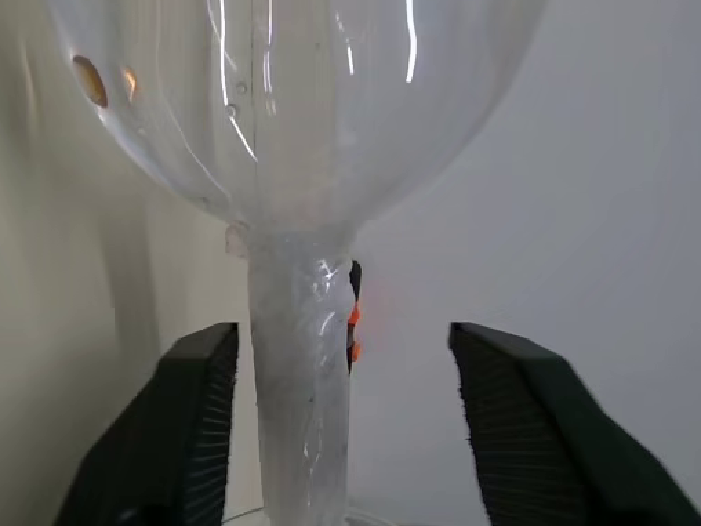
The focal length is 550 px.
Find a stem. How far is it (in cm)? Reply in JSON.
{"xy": [298, 275], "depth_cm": 9.0}
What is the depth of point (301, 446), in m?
0.098
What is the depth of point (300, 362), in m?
0.093
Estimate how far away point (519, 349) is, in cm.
8.2
